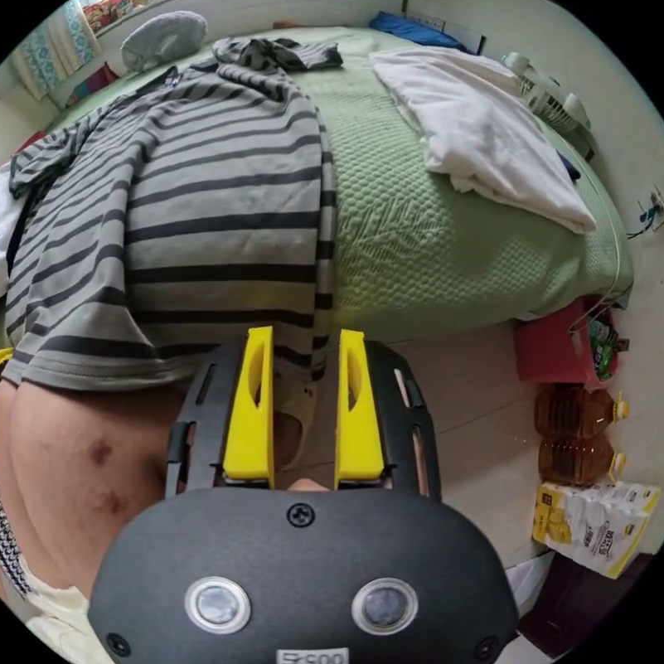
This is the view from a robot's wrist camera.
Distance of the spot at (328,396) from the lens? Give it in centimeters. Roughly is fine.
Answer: 62
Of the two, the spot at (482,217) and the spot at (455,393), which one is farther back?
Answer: spot at (455,393)
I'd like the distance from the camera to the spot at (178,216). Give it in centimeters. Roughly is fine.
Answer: 15
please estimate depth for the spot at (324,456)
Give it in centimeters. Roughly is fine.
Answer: 59
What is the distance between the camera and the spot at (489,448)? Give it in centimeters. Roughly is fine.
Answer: 64
